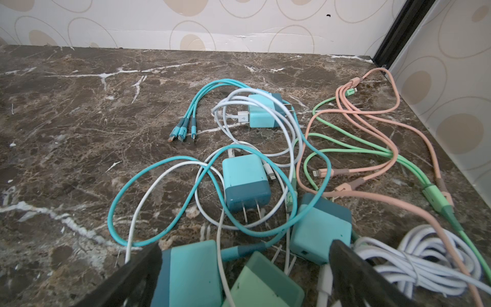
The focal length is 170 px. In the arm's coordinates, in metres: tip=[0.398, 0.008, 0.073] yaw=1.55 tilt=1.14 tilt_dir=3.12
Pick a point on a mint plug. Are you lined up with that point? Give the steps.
Mint plug: pixel (263, 281)
Where the gripper would land if lowered straight down: (244, 262)
Offset right in the picture ≈ 0.012 m
Offset up in the picture ≈ -0.011 m
Picture right, in the arm's axes = (cos(yaw), sin(yaw)) = (cos(1.55), sin(1.55)) = (0.021, 1.000)
Picture up, in the arm's axes = (-sin(yaw), cos(yaw)) = (-1.000, 0.021)
Move = offset right × picture right + offset up × picture up = 0.012 × (0.021, 1.000) + (-0.011) × (-1.000, 0.021) = (0.011, 0.012) m
Goal = tip + move = (0.398, 0.008) + (0.011, 0.012) = (0.409, 0.020) m
Length of the move = √(0.011² + 0.012²) = 0.016 m
Lined up (within 0.02 m)? 0.016 < 0.02, so yes
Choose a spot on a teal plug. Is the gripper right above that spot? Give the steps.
Teal plug: pixel (193, 273)
Where the gripper would land if lowered straight down: (244, 262)
Offset right in the picture ≈ -0.036 m
Offset up in the picture ≈ -0.008 m
Picture right, in the arm's axes = (cos(yaw), sin(yaw)) = (cos(1.55), sin(1.55)) = (0.021, 1.000)
Picture up, in the arm's axes = (-sin(yaw), cos(yaw)) = (-1.000, 0.021)
Move = offset right × picture right + offset up × picture up = -0.036 × (0.021, 1.000) + (-0.008) × (-1.000, 0.021) = (0.007, -0.036) m
Goal = tip + move = (0.398, 0.008) + (0.007, -0.036) = (0.405, -0.028) m
Length of the move = √(0.007² + (-0.036)²) = 0.037 m
Lined up (within 0.02 m)? 0.037 ≥ 0.02, so no
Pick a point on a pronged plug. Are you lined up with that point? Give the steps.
Pronged plug: pixel (246, 183)
Where the gripper would land if lowered straight down: (244, 262)
Offset right in the picture ≈ 0.000 m
Offset up in the picture ≈ 0.057 m
Picture right, in the arm's axes = (cos(yaw), sin(yaw)) = (cos(1.55), sin(1.55)) = (0.021, 1.000)
Picture up, in the arm's axes = (-sin(yaw), cos(yaw)) = (-1.000, 0.021)
Move = offset right × picture right + offset up × picture up = 0.000 × (0.021, 1.000) + 0.057 × (-1.000, 0.021) = (-0.057, 0.001) m
Goal = tip + move = (0.398, 0.008) + (-0.057, 0.001) = (0.341, 0.009) m
Length of the move = √((-0.057)² + 0.001²) = 0.057 m
Lined up (within 0.02 m)? 0.057 ≥ 0.02, so no
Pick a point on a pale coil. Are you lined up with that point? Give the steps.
Pale coil: pixel (424, 258)
Where the gripper would land if lowered straight down: (244, 262)
Offset right in the picture ≈ 0.152 m
Offset up in the picture ≈ 0.007 m
Picture right, in the arm's axes = (cos(yaw), sin(yaw)) = (cos(1.55), sin(1.55)) = (0.021, 1.000)
Picture up, in the arm's axes = (-sin(yaw), cos(yaw)) = (-1.000, 0.021)
Move = offset right × picture right + offset up × picture up = 0.152 × (0.021, 1.000) + 0.007 × (-1.000, 0.021) = (-0.004, 0.152) m
Goal = tip + move = (0.398, 0.008) + (-0.004, 0.152) = (0.394, 0.160) m
Length of the move = √((-0.004)² + 0.152²) = 0.152 m
Lined up (within 0.02 m)? 0.152 ≥ 0.02, so no
